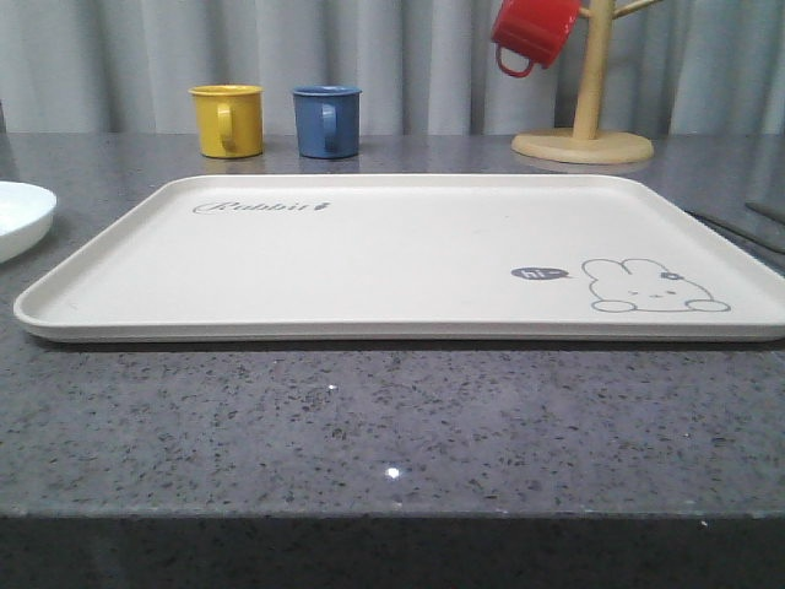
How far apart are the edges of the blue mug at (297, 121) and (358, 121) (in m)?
0.064
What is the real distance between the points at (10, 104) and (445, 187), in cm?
61.9
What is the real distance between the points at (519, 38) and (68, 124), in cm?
56.5
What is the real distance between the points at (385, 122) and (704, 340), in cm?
56.8
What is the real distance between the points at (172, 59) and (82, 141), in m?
0.163
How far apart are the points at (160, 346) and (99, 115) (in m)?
0.627
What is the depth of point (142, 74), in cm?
81.1
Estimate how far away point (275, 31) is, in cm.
72.2
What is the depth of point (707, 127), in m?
0.777
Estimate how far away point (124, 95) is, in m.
0.825
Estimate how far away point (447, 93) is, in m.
0.748
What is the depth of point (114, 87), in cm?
81.7
